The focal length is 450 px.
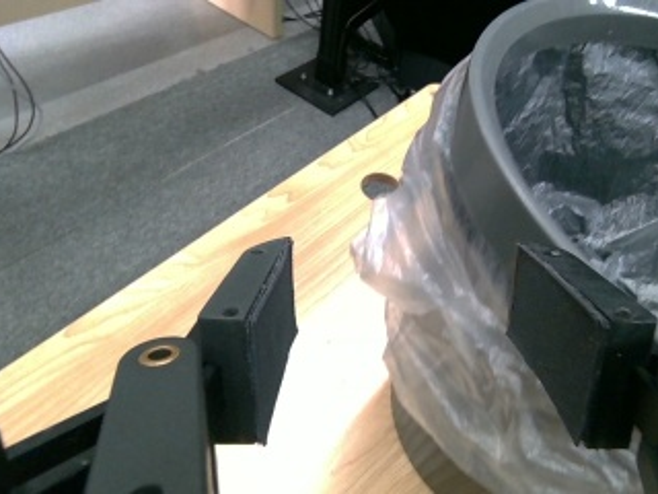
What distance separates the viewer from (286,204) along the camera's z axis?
19.80 inches

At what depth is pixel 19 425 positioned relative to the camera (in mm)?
349

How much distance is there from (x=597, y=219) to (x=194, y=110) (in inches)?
61.92

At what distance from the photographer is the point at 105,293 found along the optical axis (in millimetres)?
1160

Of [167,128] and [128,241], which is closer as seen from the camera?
[128,241]

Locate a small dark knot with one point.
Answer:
(381, 186)

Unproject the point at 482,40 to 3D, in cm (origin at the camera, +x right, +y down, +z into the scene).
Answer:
(6.4, -8.6, 18.0)

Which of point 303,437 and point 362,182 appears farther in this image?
point 362,182

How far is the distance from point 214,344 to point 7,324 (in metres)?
1.264

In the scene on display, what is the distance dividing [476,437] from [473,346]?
3.1 cm

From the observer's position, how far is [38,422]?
1.150ft

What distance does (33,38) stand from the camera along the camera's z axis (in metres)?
1.814

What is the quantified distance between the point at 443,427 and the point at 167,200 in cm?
132.1

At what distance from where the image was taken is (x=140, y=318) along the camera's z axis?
1.340 feet

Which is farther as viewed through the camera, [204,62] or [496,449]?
[204,62]

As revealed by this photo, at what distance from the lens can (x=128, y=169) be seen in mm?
1423

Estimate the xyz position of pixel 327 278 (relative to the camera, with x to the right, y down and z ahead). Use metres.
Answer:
(0.000, 0.032, 0.447)

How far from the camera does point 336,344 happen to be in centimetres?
40.4
